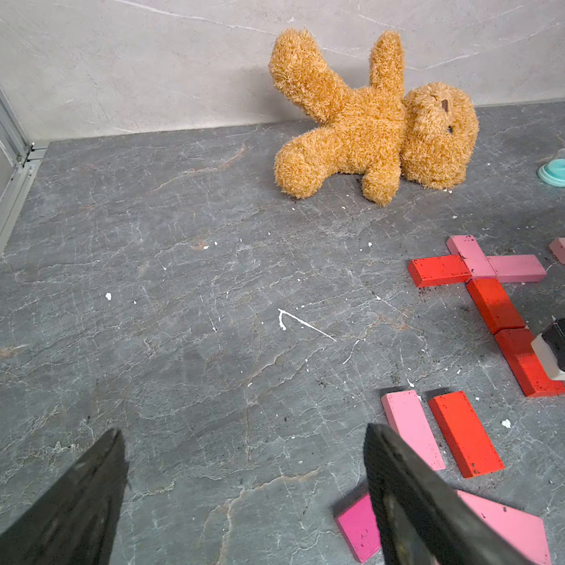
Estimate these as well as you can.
the light pink block at 516,267 horizontal side vs hand: right
the red building block at 512,340 horizontal side vs hand: right
the red rectangular block at 469,442 horizontal side vs hand: right
the red rectangular block at 469,442 depth: 0.265 metres
the light pink block at 516,267 observed depth: 0.369 metres
